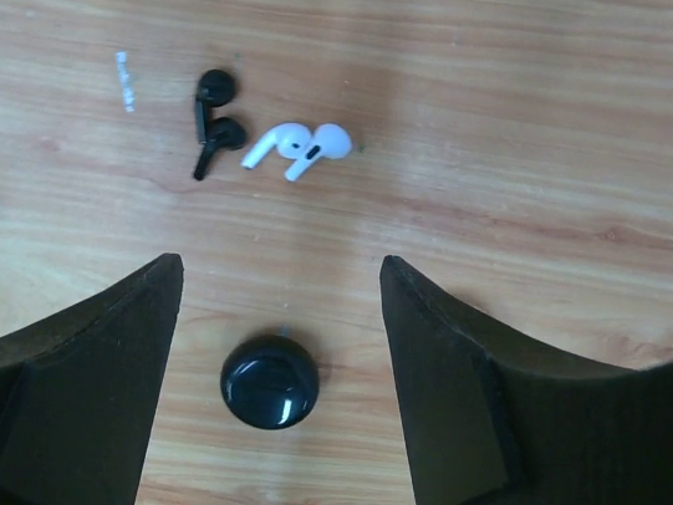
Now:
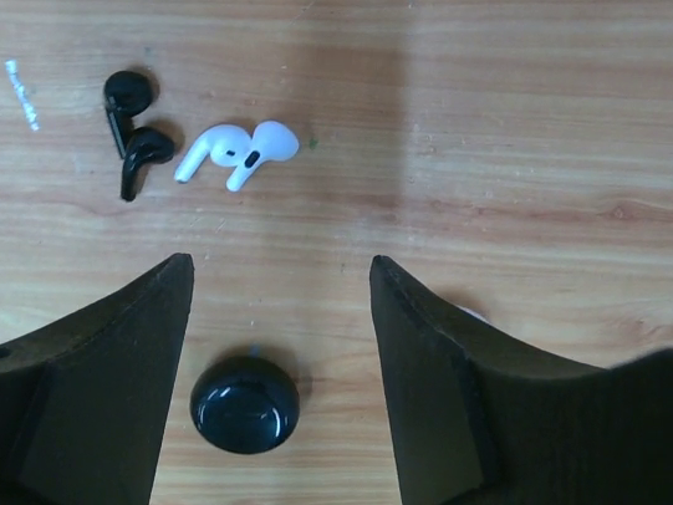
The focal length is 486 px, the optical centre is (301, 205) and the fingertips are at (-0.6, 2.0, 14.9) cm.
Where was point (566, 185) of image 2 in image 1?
[568, 206]
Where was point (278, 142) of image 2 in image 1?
[334, 142]
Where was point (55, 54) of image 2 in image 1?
[161, 50]
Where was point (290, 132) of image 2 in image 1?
[346, 134]
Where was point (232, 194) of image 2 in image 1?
[287, 184]
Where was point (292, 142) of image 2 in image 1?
[346, 144]
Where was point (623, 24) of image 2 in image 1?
[620, 76]
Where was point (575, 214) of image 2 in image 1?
[575, 232]
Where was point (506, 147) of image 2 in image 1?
[521, 168]
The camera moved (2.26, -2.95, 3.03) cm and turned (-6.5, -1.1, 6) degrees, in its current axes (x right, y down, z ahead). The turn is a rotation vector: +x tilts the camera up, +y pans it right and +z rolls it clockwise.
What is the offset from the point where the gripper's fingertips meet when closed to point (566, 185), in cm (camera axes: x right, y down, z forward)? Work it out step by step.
In image 1: (568, 206)
Lens distortion: small
Without the rotation = (568, 206) rotated by (6.5, 1.1, -6) degrees = (579, 121)
Shift in y = 121 - 185 = -64 px
Pixels from centre = 121 - 205 = -84 px
Depth = (focal length × move down - pixels from centre × move ahead) / shift = (486 × (-2.95) - (-84) × 3.03) / (-64) = (-1433.7 - (-254.52)) / (-64) = -1179.18 / (-64) = 18.4 cm
Right of the camera ≈ 10.2 cm
Down from the camera ≈ -0.8 cm
From the fingertips = (right, down, depth) - fingertips = (10.2, -0.8, 18.4) - (-0.6, 2.0, 14.9) = (10.8, -2.8, 3.5) cm
Between the fingers? no
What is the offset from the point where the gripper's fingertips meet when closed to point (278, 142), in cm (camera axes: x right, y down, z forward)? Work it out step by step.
In image 1: (334, 142)
Lens distortion: small
Without the rotation = (334, 142) rotated by (6.5, 1.1, -6) degrees = (334, 81)
Shift in y = 81 - 142 = -61 px
Pixels from centre = 81 - 205 = -124 px
Depth = (focal length × move down - pixels from centre × move ahead) / shift = (486 × (-2.95) - (-124) × 3.03) / (-61) = (-1433.7 - (-375.72)) / (-61) = -1057.98 / (-61) = 17.3 cm
Right of the camera = (x - centre x) × depth / focal length = (278 - 301) × 17.3 / 486 = -0.8 cm
Down from the camera = (y - centre y) × depth / focal length = (142 - 205) × 17.3 / 486 = -2.2 cm
From the fingertips = (right, down, depth) - fingertips = (-0.8, -2.2, 17.3) - (-0.6, 2.0, 14.9) = (-0.2, -4.2, 2.4) cm
Between the fingers? no
